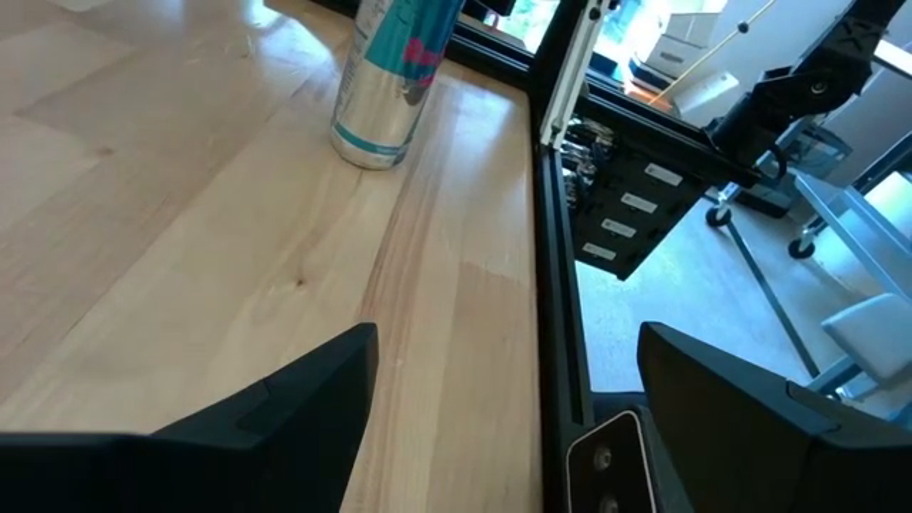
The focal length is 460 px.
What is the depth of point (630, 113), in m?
0.519
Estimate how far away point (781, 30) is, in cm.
239.8
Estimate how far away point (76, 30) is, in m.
0.284
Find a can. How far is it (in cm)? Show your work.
Pixel: (403, 27)
Opposite edges: (347, 60), (428, 89)
Size in the image = √((428 − 347)² + (89 − 60)²) = 86 px
True size ≈ 4.9 cm
Depth = focal length × true size ÷ size in the image = 460 × 4.9 ÷ 86 = 26.2 cm
